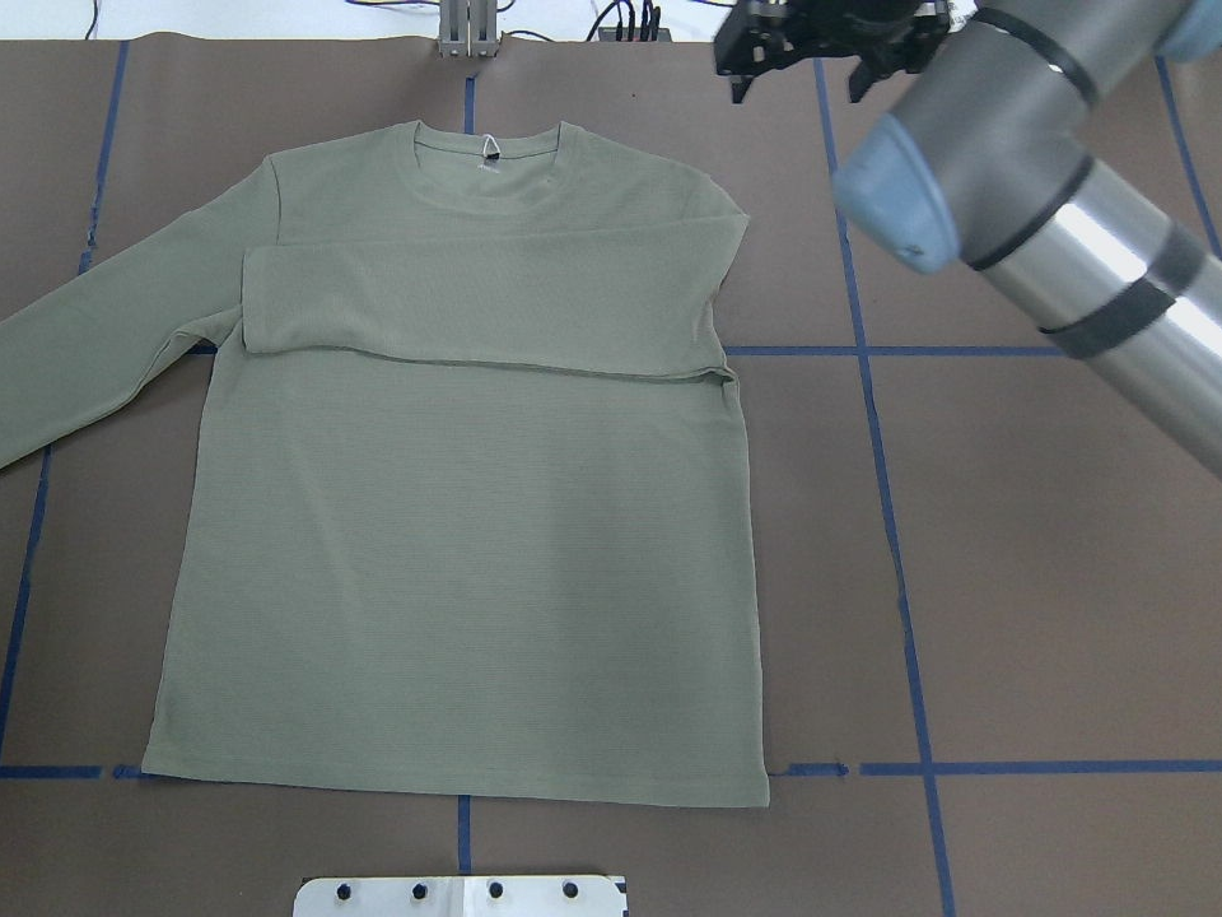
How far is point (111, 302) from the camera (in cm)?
91.2
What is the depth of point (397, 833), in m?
0.739
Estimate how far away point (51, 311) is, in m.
0.901
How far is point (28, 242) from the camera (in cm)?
93.8
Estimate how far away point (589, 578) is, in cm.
81.8
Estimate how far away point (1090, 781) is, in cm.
76.1
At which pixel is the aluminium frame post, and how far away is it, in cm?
(467, 29), 98.9 cm
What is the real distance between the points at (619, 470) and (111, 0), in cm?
95.9
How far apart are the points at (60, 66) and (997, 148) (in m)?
0.994
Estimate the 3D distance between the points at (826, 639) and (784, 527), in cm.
10.8
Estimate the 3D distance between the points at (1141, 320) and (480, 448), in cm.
54.1
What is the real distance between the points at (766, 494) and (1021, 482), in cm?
24.6
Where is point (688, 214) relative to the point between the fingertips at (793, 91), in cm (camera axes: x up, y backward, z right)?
-2.4, -25.9, -2.4
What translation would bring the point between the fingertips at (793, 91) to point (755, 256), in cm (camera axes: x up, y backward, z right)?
-7.0, -25.4, 4.6
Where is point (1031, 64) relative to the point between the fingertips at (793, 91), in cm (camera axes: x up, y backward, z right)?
-10.0, 27.2, 1.8
